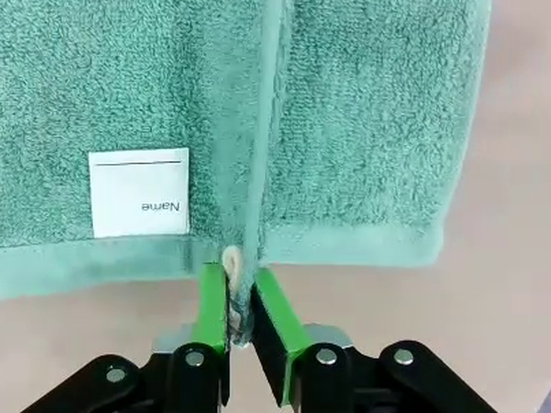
Input: the point at <373, 285> vs the label seen at <140, 192>, which is further away
Output: point at <373, 285>
Input: what's the gap in depth from the point at <245, 130> to the point at <458, 338>
In m, please. No need to be exact. Digits only.
Output: 0.08
Input: Distance of the point at <268, 223> from camera < 0.3 m? True or false?
Output: true
